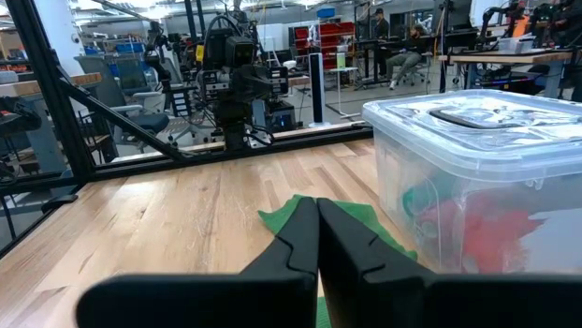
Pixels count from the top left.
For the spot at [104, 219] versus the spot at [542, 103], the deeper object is the spot at [104, 219].
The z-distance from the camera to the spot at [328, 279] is 8.6 cm.
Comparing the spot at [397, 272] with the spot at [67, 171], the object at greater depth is the spot at [67, 171].
